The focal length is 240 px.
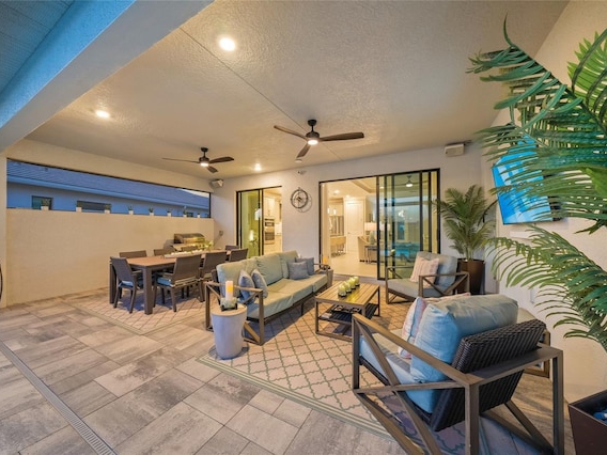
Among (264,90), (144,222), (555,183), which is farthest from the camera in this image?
(144,222)

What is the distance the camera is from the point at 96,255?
5.06 meters

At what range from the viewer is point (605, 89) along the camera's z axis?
676mm

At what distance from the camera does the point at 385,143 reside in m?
4.76

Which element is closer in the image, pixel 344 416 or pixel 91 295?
pixel 344 416

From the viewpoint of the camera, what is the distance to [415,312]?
1.68m

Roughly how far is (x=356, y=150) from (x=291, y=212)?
2390 mm

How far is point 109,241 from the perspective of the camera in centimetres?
526

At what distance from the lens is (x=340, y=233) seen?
1109 cm

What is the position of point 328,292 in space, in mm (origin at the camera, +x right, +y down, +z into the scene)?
(331, 875, 3324)

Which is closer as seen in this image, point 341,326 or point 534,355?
point 534,355

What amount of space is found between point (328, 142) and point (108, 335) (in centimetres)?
444

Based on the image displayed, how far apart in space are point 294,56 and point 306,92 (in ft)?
2.01

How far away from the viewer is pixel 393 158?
5.48 meters

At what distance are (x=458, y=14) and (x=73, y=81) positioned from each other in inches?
123

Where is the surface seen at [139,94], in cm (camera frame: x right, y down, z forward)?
(-195, -158, 280)

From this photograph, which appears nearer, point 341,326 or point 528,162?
point 528,162

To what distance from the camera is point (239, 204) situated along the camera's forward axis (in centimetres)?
766

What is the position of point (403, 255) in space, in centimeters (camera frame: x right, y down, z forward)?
(223, 63, 559)

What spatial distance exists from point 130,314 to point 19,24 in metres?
3.47

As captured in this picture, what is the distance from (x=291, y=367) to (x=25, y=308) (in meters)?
4.75

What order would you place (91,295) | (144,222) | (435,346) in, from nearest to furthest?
(435,346), (91,295), (144,222)

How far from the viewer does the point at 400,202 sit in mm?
5596
